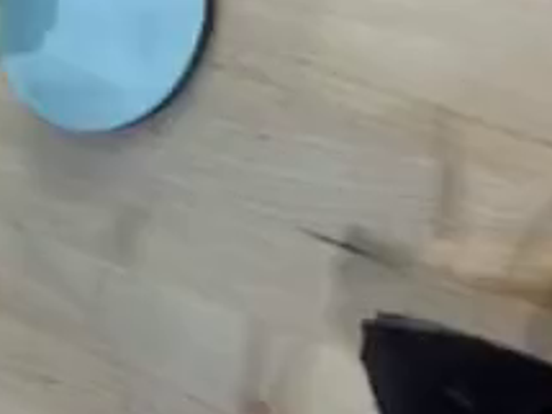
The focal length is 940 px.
distance the surface at column 86, row 361 and the surface at column 342, row 81
Somewhere around 18.3 centimetres.
Give the depth of the surface at column 281, row 227 relative to the camera.
The depth is 42.1 centimetres.
Camera-to-surface at column 365, row 27 range?
Estimated at 40.8 centimetres.
If you stretched a string from the surface at column 47, row 171 straight to the surface at column 281, row 227, how long would it be?
It comes to 12.6 centimetres.
